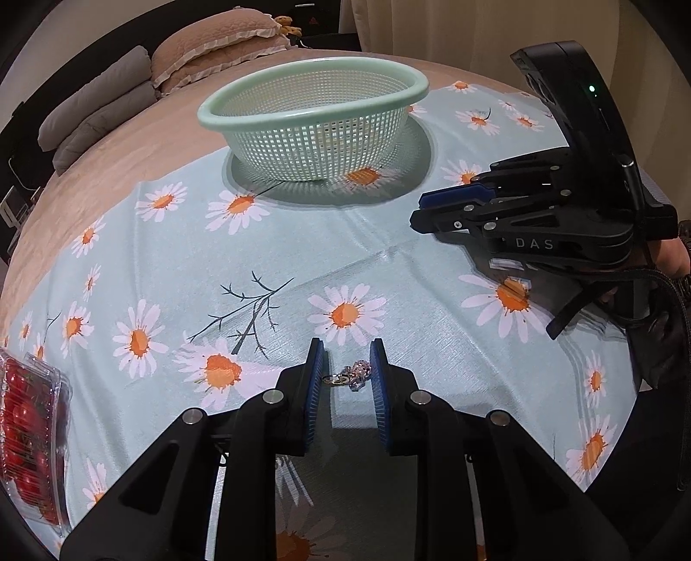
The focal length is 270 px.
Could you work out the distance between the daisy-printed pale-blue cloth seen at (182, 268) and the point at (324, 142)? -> 5.2 in.
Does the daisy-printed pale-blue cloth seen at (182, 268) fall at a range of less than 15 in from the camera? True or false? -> True.
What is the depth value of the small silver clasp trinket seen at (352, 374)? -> 4.8 in.
